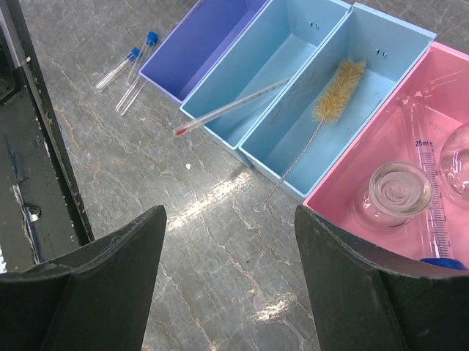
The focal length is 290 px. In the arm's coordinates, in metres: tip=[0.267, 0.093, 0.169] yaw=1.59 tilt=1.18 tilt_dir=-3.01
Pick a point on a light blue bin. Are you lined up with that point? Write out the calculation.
Light blue bin: pixel (391, 44)
Where the gripper would land if lowered straight down: (270, 239)
Error right in the picture ≈ 0.126 m
Error up in the picture ≈ 0.164 m
Picture right, in the arm's axes = (cos(yaw), sin(yaw)) = (cos(1.59), sin(1.59)) = (-0.019, 1.000)
Picture up, in the arm's axes = (-sin(yaw), cos(yaw)) = (-1.000, -0.019)
Move = error right × picture right + error up × picture up = 0.126 × (-0.019, 1.000) + 0.164 × (-1.000, -0.019) = (-0.166, 0.123) m
Target = tip + move = (0.267, 0.093) + (-0.166, 0.123) = (0.101, 0.216) m
Distance to move = √((-0.166)² + 0.123²) = 0.207 m
Lined up (within 0.02 m)? 0.207 ≥ 0.02, so no
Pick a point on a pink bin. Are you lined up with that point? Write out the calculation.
Pink bin: pixel (440, 73)
Where the gripper would land if lowered straight down: (270, 239)
Error right in the picture ≈ 0.160 m
Error up in the picture ≈ 0.129 m
Picture right, in the arm's axes = (cos(yaw), sin(yaw)) = (cos(1.59), sin(1.59)) = (-0.019, 1.000)
Picture up, in the arm's axes = (-sin(yaw), cos(yaw)) = (-1.000, -0.019)
Move = error right × picture right + error up × picture up = 0.160 × (-0.019, 1.000) + 0.129 × (-1.000, -0.019) = (-0.132, 0.158) m
Target = tip + move = (0.267, 0.093) + (-0.132, 0.158) = (0.135, 0.251) m
Distance to move = √((-0.132)² + 0.158²) = 0.206 m
Lined up (within 0.02 m)? 0.206 ≥ 0.02, so no
